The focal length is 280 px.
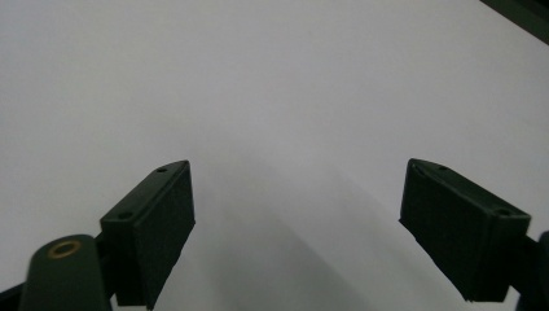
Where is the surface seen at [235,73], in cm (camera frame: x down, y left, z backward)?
(-5.3, 2.5, -18.2)

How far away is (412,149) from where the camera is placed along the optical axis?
0.620 feet

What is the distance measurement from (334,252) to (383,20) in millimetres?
231

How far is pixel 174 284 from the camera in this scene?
0.375 ft

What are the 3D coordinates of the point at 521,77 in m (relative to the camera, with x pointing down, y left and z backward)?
(-0.079, -0.248, -0.281)

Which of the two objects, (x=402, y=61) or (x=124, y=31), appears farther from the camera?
(x=402, y=61)

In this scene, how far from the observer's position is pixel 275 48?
8.04 inches

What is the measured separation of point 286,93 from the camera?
18.4 centimetres

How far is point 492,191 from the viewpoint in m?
0.189

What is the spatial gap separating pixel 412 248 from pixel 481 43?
0.874 feet

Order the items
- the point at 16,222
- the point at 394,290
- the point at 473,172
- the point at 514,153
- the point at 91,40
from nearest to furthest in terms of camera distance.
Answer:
1. the point at 16,222
2. the point at 394,290
3. the point at 91,40
4. the point at 473,172
5. the point at 514,153

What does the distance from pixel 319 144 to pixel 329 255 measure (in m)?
0.065

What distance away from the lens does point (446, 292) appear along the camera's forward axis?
0.471 feet

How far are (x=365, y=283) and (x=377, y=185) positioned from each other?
56 millimetres

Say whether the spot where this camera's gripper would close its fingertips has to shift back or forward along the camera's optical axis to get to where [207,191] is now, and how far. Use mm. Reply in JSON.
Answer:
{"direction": "forward", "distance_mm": 25}

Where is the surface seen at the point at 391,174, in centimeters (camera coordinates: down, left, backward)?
(1.2, -7.3, -17.3)

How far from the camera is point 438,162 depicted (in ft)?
0.622

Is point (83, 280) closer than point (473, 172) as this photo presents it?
Yes

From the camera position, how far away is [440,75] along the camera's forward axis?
0.245 m

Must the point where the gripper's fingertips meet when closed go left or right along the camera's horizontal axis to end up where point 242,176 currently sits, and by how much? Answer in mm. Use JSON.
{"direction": "left", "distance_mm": 25}

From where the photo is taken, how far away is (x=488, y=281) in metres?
0.067

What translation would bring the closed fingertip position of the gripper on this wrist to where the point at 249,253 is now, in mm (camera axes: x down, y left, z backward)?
(38, 20, -16)

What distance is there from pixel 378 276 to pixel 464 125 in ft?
0.492

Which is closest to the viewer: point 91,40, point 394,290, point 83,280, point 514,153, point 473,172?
point 83,280

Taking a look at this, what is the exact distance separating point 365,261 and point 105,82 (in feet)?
0.548

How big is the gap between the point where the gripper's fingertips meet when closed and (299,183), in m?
0.042

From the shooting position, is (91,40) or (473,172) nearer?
(91,40)
